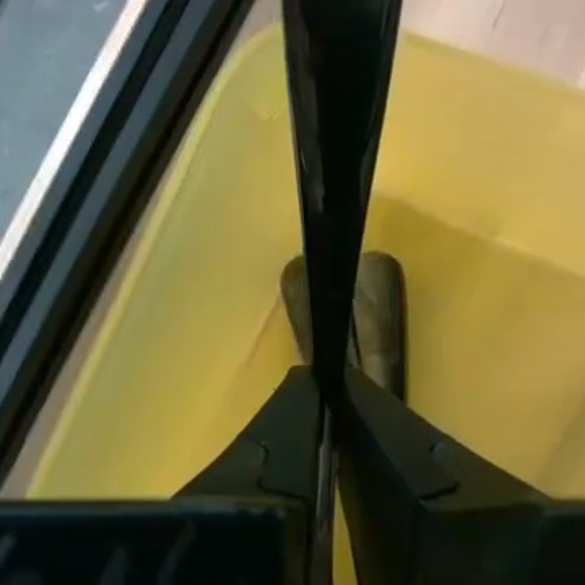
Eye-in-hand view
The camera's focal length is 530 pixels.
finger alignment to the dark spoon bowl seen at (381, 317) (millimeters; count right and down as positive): [+16, -4]
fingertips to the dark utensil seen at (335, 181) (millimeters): 52
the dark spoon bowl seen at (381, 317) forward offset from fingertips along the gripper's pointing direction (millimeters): 31
